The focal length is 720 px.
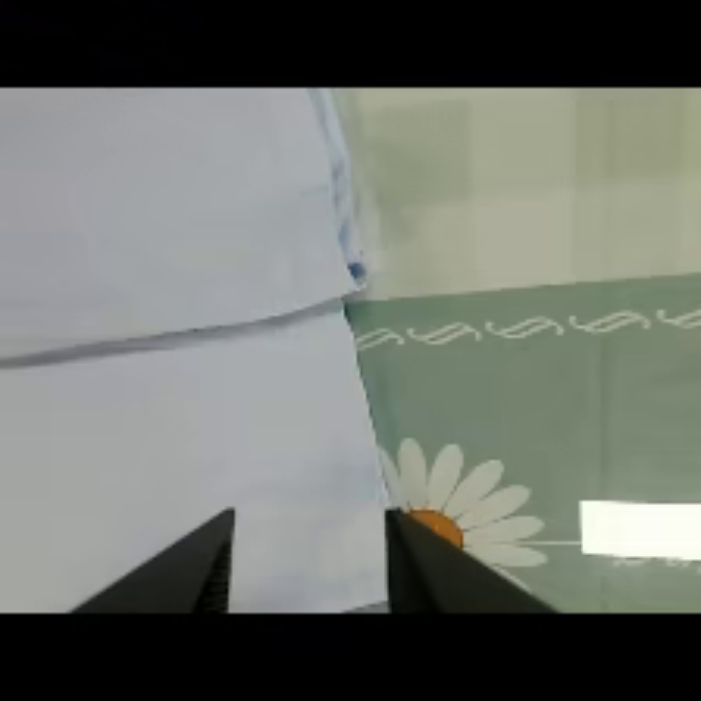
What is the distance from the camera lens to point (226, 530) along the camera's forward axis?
178 millimetres

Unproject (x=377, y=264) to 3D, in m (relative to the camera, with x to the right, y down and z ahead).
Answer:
(0.033, -0.057, 0.325)

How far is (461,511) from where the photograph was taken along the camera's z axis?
37.5 centimetres

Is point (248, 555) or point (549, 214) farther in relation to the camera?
point (248, 555)

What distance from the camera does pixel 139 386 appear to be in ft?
1.254

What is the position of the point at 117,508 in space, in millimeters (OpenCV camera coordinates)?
(-110, 70, 423)

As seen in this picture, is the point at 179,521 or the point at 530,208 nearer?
the point at 530,208

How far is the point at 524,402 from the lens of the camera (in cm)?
34.0

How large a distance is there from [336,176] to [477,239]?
6.7 centimetres

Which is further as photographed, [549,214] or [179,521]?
[179,521]

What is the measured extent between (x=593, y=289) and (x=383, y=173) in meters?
0.103

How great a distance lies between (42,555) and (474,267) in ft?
1.033

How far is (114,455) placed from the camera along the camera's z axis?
0.407 meters

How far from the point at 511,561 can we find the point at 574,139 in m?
0.214

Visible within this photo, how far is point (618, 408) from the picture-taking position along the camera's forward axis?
33.2 centimetres

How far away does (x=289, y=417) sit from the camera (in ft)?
1.219

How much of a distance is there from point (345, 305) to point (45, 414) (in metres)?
0.185

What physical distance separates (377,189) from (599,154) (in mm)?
89

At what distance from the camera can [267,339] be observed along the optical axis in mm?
354

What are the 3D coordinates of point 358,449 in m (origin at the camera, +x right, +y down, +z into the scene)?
(0.028, 0.031, 0.371)

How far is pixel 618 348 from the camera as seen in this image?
32.0 cm
